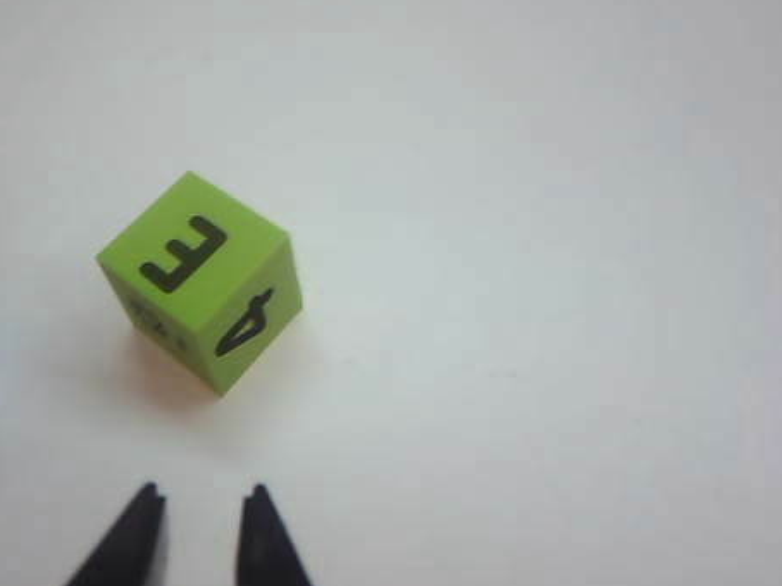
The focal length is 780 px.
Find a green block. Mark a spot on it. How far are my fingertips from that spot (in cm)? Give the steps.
Where the fingertips would meet: at (205, 514), depth ≈ 9.6 cm
Green block: at (202, 271), depth ≈ 27.0 cm
Ahead = object depth - fingertip depth = 27.0 - 9.6 = 17.4 cm
Right of the fingertips ≈ -1.7 cm
Down from the fingertips ≈ -1.6 cm
Distance = sqrt(ahead^2 + right^2 + down^2) = sqrt(17.4^2 + (-1.7)^2 + (-1.6)^2) = 17.6 cm
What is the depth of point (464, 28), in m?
0.406
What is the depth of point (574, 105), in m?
0.364
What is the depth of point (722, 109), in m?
0.353
